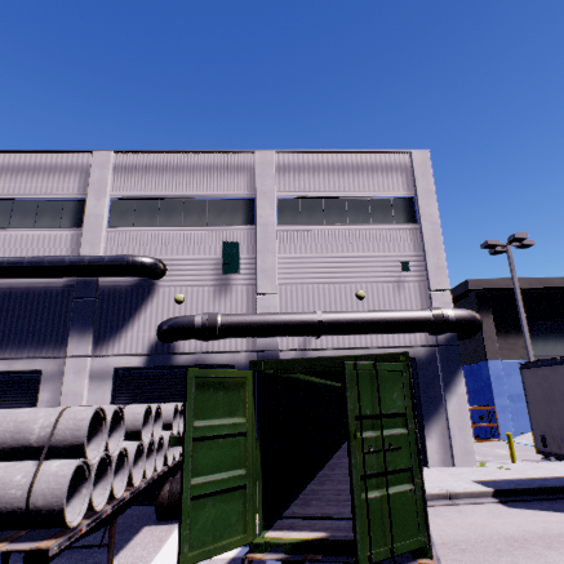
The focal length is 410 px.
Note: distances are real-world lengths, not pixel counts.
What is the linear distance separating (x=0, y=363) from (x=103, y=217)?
295 inches

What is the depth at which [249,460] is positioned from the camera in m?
5.02

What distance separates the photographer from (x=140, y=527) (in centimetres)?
1157

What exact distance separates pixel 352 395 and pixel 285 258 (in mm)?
15176

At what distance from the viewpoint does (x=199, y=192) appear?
66.3ft

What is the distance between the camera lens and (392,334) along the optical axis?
18548mm

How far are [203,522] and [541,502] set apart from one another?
12109mm

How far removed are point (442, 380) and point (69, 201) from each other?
1914 centimetres

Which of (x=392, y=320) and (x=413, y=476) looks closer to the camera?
(x=413, y=476)

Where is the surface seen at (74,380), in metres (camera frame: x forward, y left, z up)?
(17.55, 8.57, -4.01)

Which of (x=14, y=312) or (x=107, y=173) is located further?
(x=107, y=173)

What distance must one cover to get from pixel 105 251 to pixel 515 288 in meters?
19.3

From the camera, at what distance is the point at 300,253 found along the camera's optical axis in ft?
63.9

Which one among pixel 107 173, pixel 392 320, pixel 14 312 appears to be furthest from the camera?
pixel 107 173

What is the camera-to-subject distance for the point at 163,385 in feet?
59.2

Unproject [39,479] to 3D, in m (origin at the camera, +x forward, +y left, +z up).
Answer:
(5.91, 3.33, -2.70)

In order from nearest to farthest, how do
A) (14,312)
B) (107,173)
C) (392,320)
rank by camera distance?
(392,320) < (14,312) < (107,173)

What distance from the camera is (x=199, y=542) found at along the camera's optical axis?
4397mm

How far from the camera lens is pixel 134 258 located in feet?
59.4

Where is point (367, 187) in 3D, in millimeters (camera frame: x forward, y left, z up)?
(20517, -4326, 4794)

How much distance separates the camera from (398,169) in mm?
20832

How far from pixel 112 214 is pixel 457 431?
18.3m

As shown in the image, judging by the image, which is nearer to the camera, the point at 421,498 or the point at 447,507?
the point at 421,498
